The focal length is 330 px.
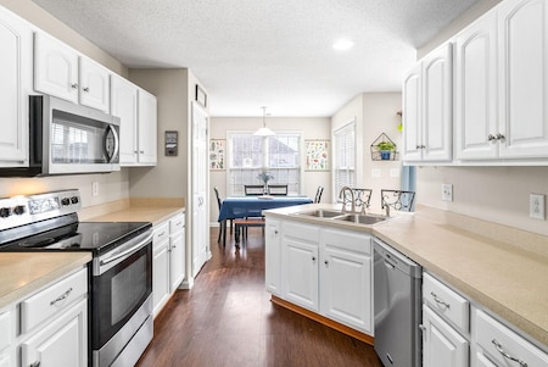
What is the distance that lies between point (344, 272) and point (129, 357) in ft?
5.07

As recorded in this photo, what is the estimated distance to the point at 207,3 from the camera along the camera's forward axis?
208cm

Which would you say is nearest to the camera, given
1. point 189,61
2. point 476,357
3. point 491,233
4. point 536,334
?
point 536,334

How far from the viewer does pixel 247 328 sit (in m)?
2.74

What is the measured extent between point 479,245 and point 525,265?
353 mm

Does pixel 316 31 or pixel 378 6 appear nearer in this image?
pixel 378 6

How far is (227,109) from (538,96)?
17.6 feet

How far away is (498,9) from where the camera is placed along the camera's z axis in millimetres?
1475

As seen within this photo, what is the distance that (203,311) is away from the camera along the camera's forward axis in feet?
10.0

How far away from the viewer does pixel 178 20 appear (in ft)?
7.64

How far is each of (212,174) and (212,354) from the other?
516 centimetres

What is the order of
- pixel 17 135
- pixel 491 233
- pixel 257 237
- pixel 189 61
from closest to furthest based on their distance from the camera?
pixel 17 135
pixel 491 233
pixel 189 61
pixel 257 237

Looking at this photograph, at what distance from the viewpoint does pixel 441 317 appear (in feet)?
4.90

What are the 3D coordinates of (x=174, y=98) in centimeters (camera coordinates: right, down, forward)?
(-110, -95, 355)

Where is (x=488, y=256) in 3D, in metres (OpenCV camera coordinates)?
(1.05, 0.35, 1.61)

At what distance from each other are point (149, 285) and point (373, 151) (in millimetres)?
3580

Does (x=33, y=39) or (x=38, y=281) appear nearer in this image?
(x=38, y=281)

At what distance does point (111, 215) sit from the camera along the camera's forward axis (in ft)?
10.0

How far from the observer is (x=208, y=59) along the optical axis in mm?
3230

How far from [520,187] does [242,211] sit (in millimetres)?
3873

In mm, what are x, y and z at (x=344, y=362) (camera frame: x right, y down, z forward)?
(473, 1197, 2285)

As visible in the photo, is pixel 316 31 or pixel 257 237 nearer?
pixel 316 31

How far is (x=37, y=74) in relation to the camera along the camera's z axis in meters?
1.73
